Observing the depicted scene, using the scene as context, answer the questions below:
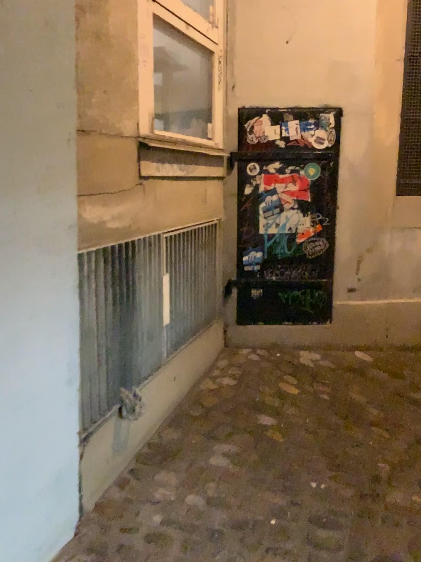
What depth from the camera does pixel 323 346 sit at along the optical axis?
10.9 ft

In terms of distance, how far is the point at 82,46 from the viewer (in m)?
1.67

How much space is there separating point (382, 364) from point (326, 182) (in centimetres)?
109

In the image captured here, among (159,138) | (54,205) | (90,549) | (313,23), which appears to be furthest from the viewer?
(313,23)

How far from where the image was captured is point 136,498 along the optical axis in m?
1.97

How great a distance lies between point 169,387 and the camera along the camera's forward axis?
2545mm

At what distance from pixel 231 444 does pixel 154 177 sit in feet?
3.81

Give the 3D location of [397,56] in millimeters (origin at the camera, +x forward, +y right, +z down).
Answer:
(3010, 1043, -1248)

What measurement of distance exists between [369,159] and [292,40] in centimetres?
79

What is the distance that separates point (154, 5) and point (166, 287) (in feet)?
3.85

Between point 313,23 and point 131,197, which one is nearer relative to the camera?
point 131,197

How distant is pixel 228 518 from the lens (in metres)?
1.89

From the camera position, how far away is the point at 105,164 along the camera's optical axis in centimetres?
185

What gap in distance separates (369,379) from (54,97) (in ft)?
7.29

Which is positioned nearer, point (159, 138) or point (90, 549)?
point (90, 549)

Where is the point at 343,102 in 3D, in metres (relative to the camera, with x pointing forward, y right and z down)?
(3.05, 0.75, -1.00)

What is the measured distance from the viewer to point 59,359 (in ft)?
5.33

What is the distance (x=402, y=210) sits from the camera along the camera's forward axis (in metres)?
3.21

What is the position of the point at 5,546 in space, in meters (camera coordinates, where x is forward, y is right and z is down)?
(1.49, -0.55, 0.71)

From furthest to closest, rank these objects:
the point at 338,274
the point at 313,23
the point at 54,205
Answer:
the point at 338,274
the point at 313,23
the point at 54,205

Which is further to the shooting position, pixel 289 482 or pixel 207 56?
pixel 207 56

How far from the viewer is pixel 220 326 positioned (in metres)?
3.22

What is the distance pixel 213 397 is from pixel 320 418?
0.53m
